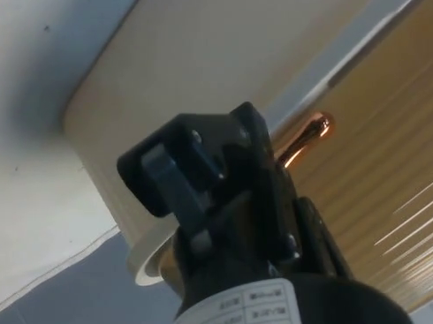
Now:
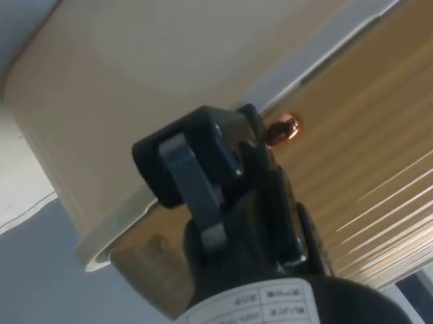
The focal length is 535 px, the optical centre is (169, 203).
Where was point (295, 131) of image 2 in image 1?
[326, 128]
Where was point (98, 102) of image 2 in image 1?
[146, 121]
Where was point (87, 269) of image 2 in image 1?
[140, 282]
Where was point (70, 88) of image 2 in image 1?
[121, 112]
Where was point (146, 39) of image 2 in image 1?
[186, 59]
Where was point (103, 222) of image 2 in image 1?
[152, 231]
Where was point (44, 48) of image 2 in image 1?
[98, 79]
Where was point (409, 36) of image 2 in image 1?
[428, 30]
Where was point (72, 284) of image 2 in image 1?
out of view
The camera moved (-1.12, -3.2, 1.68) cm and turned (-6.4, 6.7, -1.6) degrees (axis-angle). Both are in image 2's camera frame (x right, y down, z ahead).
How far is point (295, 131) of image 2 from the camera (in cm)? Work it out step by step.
Same point in image 1: (326, 128)
Lens distortion: small
With the camera's turn undone = (326, 128) rotated by (6.4, -6.7, 1.6) degrees = (265, 72)
Shift in y = 72 − 131 = -59 px
Pixels from centre = 72 − 203 = -131 px
Depth = (focal length × move down − pixels from centre × move ahead) / shift = (535 × (-3.2) − (-131) × 1.68) / (-59) = (-1712 − (-220.08)) / (-59) = -1491.92 / (-59) = 25.3 cm
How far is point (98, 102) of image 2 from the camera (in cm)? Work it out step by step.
Same point in image 1: (146, 121)
Lens distortion: small
With the camera's turn undone = (146, 121) rotated by (6.4, -6.7, 1.6) degrees = (85, 56)
Shift in y = 56 − 102 = -46 px
Pixels from centre = 56 − 203 = -147 px
Depth = (focal length × move down − pixels from centre × move ahead) / shift = (535 × (-3.2) − (-147) × 1.68) / (-46) = (-1712 − (-246.96)) / (-46) = -1465.04 / (-46) = 31.8 cm
